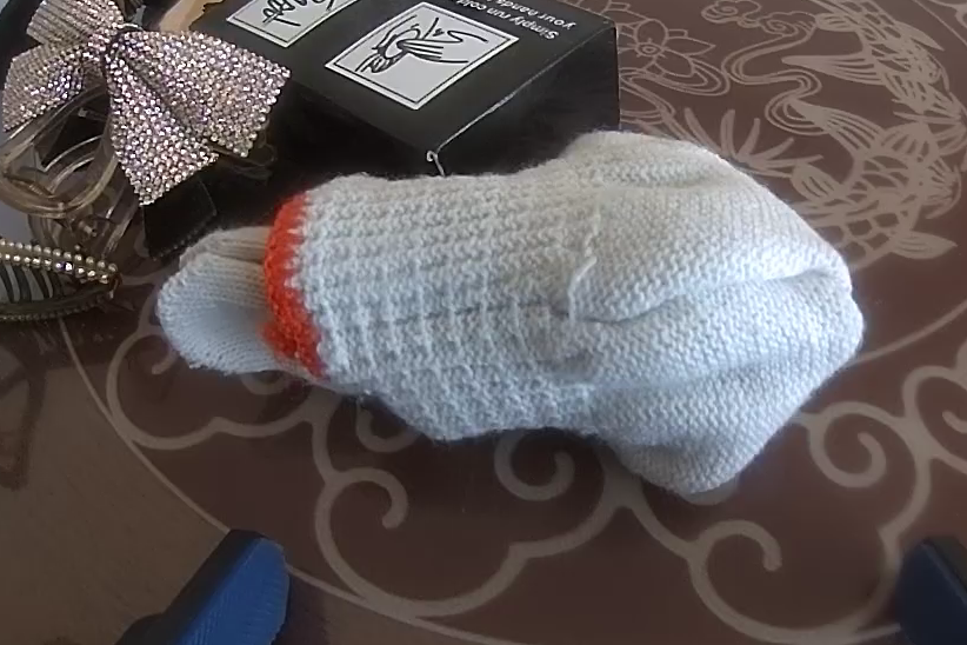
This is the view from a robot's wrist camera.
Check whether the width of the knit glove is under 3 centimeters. no
